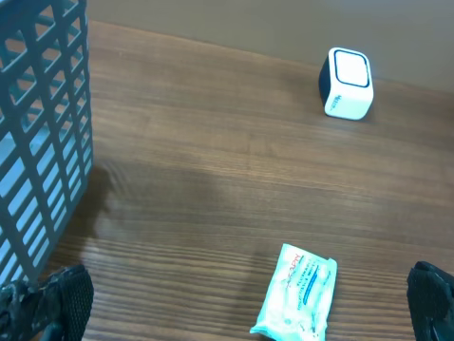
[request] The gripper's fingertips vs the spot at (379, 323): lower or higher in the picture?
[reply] Higher.
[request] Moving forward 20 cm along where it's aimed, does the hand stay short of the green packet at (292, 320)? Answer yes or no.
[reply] No.
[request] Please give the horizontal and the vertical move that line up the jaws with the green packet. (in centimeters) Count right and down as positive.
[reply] (4, 20)
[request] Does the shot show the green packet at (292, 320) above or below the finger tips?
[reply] Below.
